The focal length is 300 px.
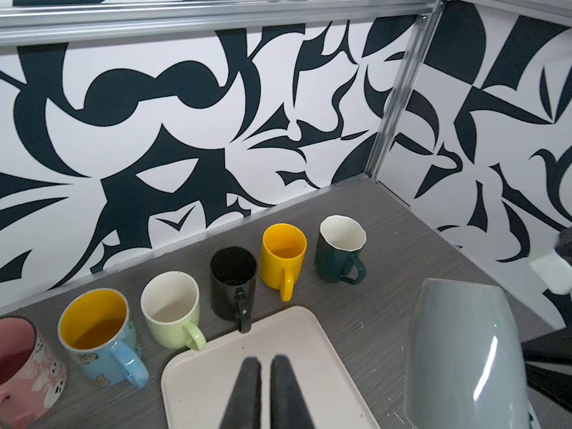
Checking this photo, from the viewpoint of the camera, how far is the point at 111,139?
460mm

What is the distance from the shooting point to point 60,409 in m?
0.41

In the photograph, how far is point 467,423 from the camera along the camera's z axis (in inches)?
8.44

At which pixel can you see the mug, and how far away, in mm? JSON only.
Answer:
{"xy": [465, 365], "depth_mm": 223}

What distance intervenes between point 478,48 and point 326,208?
44.3cm

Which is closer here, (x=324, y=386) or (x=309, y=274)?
(x=324, y=386)

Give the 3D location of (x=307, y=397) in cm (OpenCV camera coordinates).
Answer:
(3.0, 25.8, 47.1)

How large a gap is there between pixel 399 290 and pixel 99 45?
0.65 metres

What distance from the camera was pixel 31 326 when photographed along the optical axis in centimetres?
36.0

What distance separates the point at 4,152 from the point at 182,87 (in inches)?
10.43

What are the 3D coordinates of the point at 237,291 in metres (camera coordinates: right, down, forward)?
(-0.079, 0.112, 0.475)

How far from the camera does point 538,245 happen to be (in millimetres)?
663

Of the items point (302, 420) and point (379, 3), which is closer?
point (302, 420)

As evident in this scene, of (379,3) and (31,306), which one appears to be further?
(379,3)

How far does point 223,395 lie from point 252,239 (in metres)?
0.30

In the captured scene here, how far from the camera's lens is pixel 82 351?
13.99 inches

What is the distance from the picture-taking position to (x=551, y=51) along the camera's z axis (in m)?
0.55

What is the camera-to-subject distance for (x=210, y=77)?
19.56 inches
